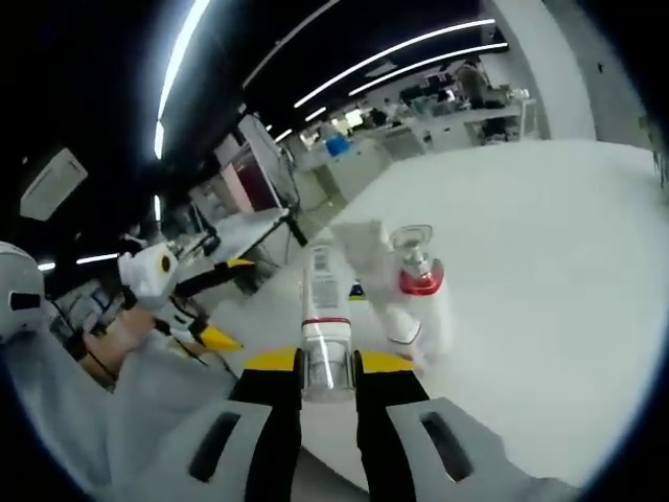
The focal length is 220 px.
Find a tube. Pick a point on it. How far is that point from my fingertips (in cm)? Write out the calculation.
Where the fingertips would meet: pixel (349, 343), depth ≈ 12.8 cm
Tube: pixel (326, 314), depth ≈ 12.6 cm
Forward = object depth − fingertip depth = 12.6 − 12.8 = -0.2 cm
Right of the fingertips ≈ -1.4 cm
Down from the fingertips ≈ -1.9 cm
Total distance = √(forward² + right² + down²) = √((-0.2)² + (-1.4)² + (-1.9)²) = 2.4 cm
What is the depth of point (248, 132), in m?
4.06
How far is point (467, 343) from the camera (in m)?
0.22
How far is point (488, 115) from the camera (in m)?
1.50
